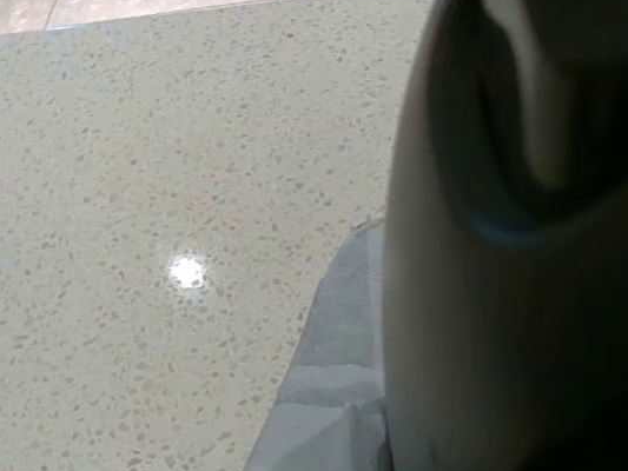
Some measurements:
Pixel 269,147 is less than 600 mm from camera, true?
A) No
B) Yes
Answer: B)
Pixel 87,171 is less than 200 mm from camera, true?
A) Yes
B) No
Answer: B)
Pixel 182,253 is less than 500 mm from camera, true?
A) No
B) Yes
Answer: B)
Pixel 53,99 is less than 300 mm from camera, true?
A) No
B) Yes
Answer: A)
Pixel 4,20 is less than 1000 mm from camera, true?
A) No
B) Yes
Answer: A)
